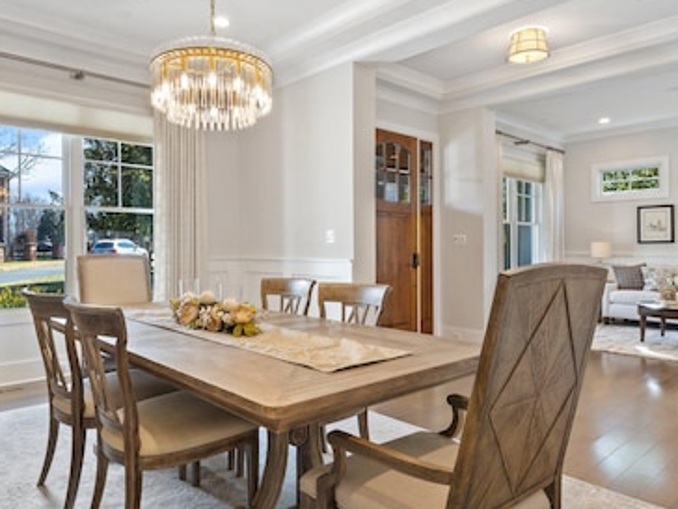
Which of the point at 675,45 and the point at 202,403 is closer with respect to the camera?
the point at 202,403

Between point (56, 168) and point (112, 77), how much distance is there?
0.94m

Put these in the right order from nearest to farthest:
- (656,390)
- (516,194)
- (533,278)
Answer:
(533,278), (656,390), (516,194)

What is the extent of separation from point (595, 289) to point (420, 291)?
473 centimetres

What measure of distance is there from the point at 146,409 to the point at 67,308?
506mm

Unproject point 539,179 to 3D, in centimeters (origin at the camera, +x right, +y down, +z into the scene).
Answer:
(311, -116, 826)

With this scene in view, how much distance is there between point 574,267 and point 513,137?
6640 millimetres

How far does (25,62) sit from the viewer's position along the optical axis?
411cm

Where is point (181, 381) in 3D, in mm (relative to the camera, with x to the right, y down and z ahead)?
(-501, 402, 1630)

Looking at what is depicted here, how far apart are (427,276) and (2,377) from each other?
14.3ft

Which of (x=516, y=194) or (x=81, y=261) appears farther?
(x=516, y=194)

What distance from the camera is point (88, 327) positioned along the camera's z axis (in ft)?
5.56

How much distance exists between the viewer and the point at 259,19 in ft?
13.6

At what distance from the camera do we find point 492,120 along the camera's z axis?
6187mm

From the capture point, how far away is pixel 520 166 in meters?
7.86

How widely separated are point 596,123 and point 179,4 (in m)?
6.39

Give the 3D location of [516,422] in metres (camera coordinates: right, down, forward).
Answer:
(0.41, 0.39, 1.24)

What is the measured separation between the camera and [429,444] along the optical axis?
1707 mm

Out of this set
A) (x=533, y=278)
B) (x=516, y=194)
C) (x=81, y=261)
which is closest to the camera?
(x=533, y=278)

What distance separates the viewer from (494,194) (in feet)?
20.4

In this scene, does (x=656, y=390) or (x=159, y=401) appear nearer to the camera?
(x=159, y=401)

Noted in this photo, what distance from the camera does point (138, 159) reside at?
16.0ft

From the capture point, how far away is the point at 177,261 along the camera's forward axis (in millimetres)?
4836
